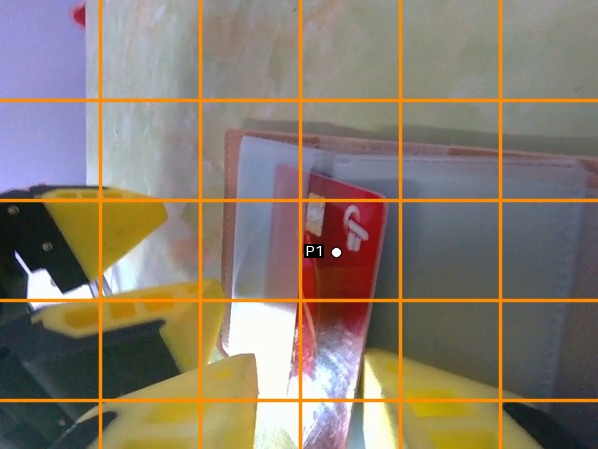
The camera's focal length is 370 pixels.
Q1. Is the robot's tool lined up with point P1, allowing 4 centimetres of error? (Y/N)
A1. Y.

